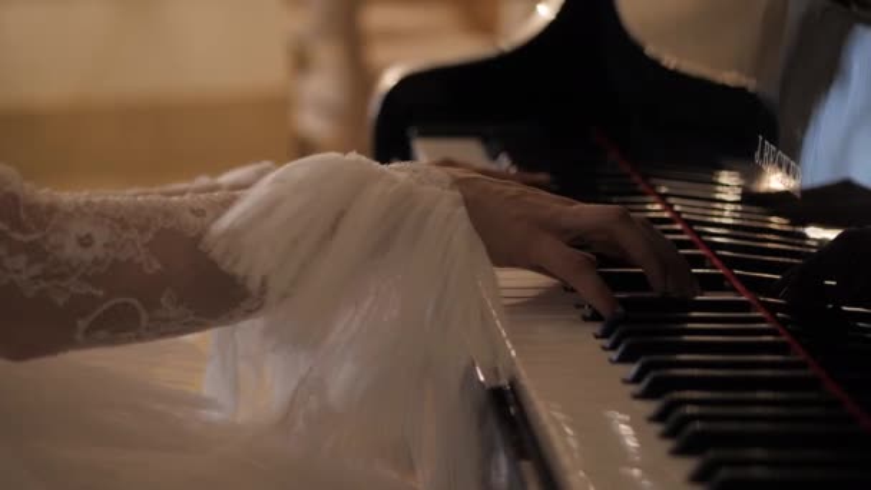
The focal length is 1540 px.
Query: please estimate depth for the black piano key at [770, 436]
Result: about 68.7 centimeters
Query: please estimate depth for pixel [652, 311]
Result: about 81.2 centimeters
Query: please estimate depth for pixel [337, 358]
Result: about 83.6 centimeters
Query: please estimate depth for pixel [669, 335]
Result: about 78.2 centimeters
Query: please estimate depth for pixel [547, 420]
Result: about 71.0 centimeters
